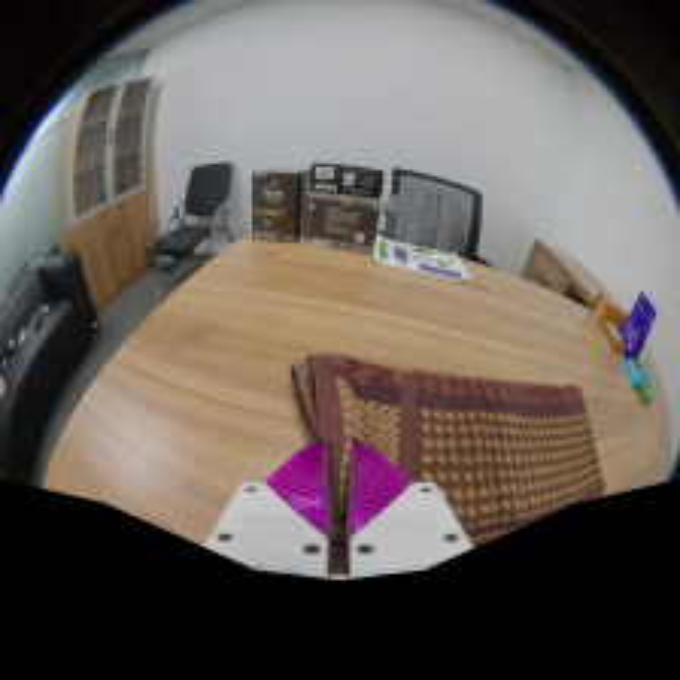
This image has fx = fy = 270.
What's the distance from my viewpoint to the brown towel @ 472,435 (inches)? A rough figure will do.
About 8in from the camera.

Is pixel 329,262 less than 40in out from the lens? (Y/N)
Y.

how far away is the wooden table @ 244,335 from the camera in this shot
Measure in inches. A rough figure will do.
It's about 12in away.

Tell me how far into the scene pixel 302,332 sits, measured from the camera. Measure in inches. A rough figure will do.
About 12in.

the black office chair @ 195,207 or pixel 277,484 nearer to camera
Pixel 277,484 is closest.

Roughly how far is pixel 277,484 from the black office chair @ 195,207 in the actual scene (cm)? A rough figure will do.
Around 194cm, point to point.

